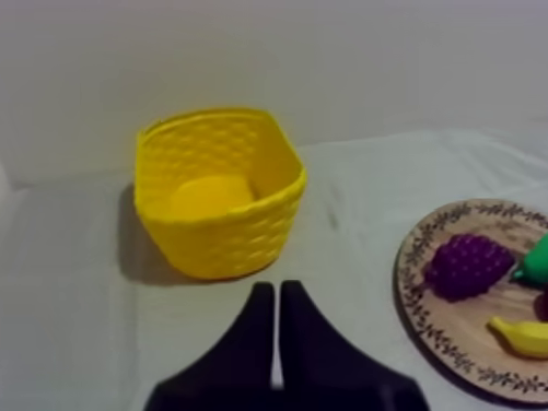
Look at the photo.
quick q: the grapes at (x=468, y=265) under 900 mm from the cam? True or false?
true
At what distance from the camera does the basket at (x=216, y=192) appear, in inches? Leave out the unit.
24
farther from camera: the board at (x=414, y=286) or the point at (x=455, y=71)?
point at (x=455, y=71)
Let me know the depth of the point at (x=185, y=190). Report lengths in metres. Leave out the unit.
0.62
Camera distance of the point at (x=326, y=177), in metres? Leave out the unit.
0.65
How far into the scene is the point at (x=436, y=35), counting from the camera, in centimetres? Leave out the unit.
65
